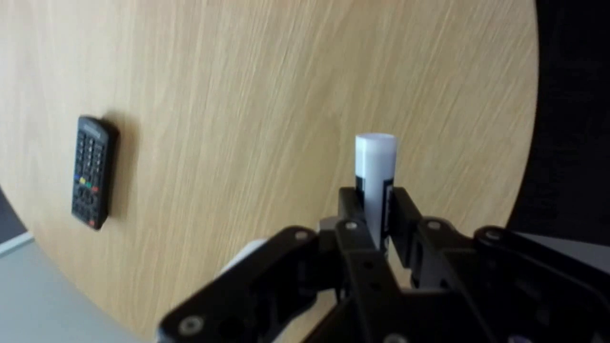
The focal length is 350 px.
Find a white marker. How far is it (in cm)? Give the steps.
Location: (375, 144)
Endpoints: (357, 192), (391, 193)
Size in pixels = √((391 − 357)² + (193 − 192)²) = 34 px
Physical size ≈ 1.5 cm
Distance from the camera = focal length × physical size / size in pixels = 350 × 1.5 / 34 = 15.4 cm
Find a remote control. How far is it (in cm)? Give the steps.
Location: (98, 132)
Endpoints: (74, 170), (111, 175)
Size in pixels = √((111 − 74)² + (175 − 170)²) = 37 px
Physical size ≈ 4.8 cm
Distance from the camera = focal length × physical size / size in pixels = 350 × 4.8 / 37 = 45.4 cm
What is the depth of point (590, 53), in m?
0.806
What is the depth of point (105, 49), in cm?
41.4
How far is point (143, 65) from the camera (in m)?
0.400
